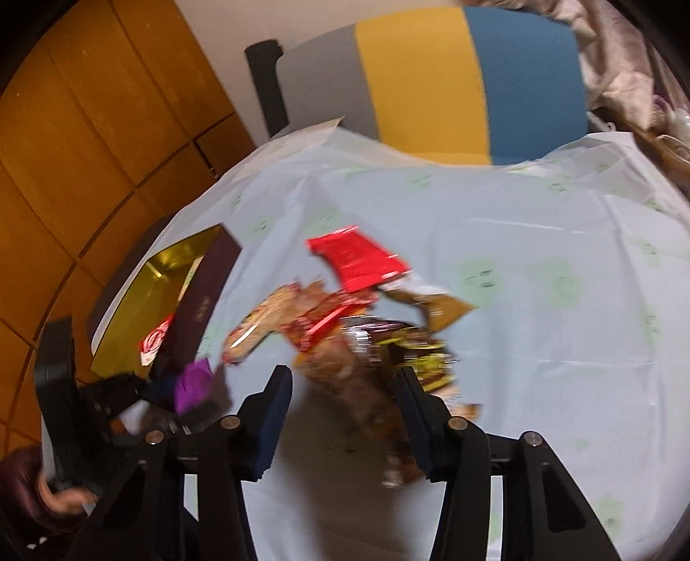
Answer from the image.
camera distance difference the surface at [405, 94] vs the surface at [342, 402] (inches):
17
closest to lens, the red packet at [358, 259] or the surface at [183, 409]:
surface at [183, 409]
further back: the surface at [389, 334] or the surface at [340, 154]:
surface at [340, 154]
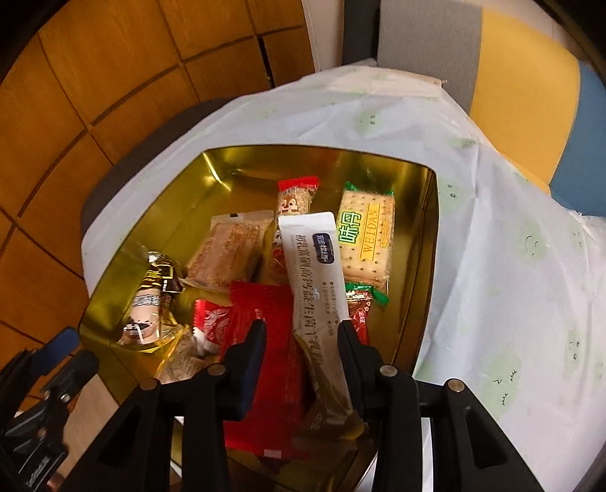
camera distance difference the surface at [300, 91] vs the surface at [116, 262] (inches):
10
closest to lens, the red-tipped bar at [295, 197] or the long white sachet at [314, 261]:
long white sachet
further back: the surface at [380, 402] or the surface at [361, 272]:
surface at [361, 272]
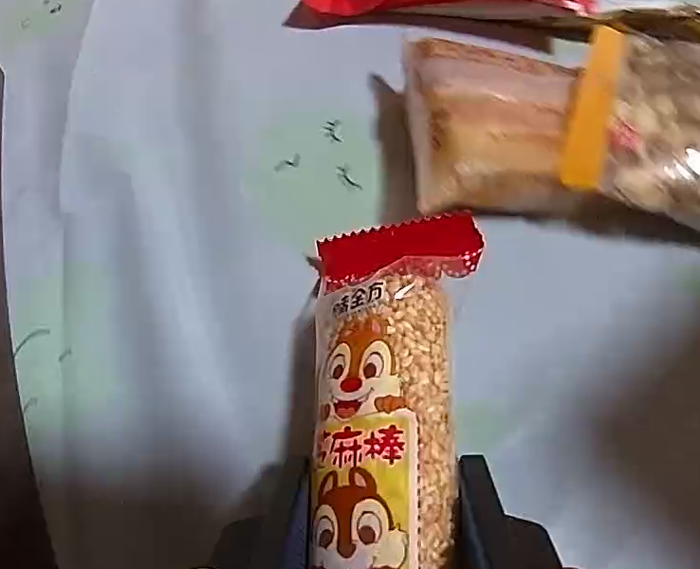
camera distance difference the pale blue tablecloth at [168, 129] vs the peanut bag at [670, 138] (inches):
2
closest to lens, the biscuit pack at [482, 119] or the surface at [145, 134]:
biscuit pack at [482, 119]
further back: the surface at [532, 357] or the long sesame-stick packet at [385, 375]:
surface at [532, 357]
